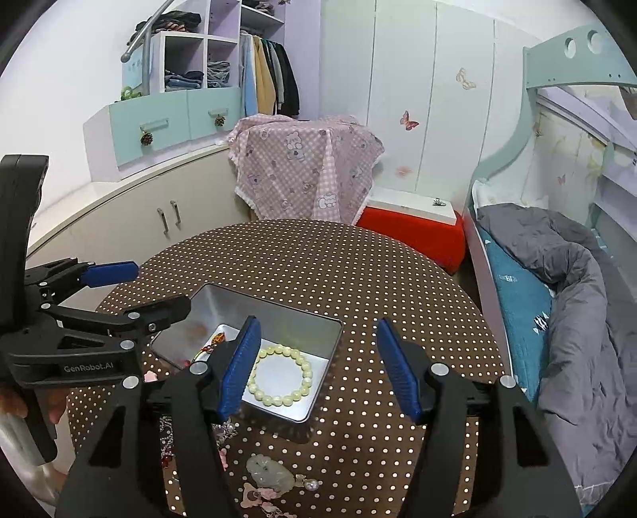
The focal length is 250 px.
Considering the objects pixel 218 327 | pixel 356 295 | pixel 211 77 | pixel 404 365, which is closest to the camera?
pixel 404 365

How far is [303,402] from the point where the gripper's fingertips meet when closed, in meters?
0.112

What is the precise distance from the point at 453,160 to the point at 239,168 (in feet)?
4.222

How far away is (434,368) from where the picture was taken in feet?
0.234

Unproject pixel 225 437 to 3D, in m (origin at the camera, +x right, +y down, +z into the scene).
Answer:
(-0.079, 0.152, 0.160)

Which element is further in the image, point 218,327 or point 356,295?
point 356,295

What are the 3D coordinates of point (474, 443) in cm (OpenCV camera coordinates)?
(14.7, 17.0, 14.5)

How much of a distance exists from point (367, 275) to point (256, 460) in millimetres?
273

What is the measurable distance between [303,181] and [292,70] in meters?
0.950

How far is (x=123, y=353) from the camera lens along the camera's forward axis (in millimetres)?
73

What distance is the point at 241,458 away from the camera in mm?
147

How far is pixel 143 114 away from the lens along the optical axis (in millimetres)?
602

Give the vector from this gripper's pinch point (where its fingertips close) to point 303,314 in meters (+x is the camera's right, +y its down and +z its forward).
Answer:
(-0.013, 0.009, 0.074)

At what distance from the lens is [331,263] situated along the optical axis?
0.369 meters

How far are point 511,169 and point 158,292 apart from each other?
6.019ft

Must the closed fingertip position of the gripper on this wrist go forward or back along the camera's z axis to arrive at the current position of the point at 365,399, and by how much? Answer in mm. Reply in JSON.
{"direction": "forward", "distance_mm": 69}

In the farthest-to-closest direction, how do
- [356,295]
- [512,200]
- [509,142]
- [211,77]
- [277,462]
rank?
[512,200]
[509,142]
[211,77]
[356,295]
[277,462]

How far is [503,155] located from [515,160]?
99mm

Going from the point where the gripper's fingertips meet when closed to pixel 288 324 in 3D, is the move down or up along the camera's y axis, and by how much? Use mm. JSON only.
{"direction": "down", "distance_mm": 22}

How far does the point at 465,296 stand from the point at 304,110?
5.073ft

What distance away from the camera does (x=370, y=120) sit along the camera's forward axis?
4.563ft

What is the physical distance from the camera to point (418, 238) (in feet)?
4.420

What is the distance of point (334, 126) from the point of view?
95.7 centimetres

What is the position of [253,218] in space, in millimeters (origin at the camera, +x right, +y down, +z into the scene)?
(-335, -217, 1254)

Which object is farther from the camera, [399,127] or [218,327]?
[399,127]

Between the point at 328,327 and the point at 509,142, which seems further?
the point at 509,142

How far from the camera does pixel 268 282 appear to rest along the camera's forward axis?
1.086ft
